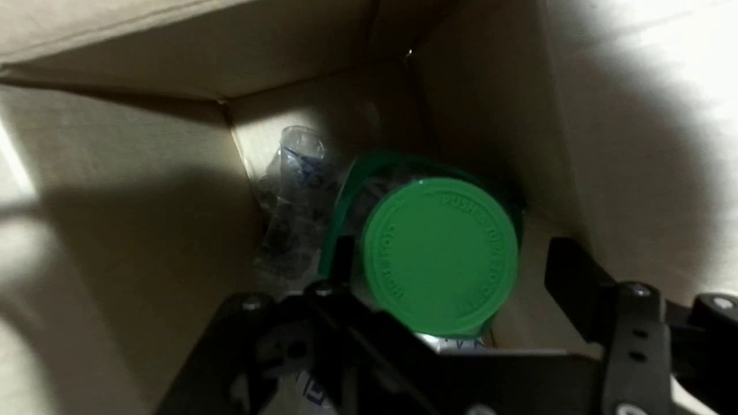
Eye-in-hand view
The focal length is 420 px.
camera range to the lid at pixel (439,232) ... 14.9 cm
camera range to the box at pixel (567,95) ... 13.5 cm
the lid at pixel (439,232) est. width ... 5.5 cm
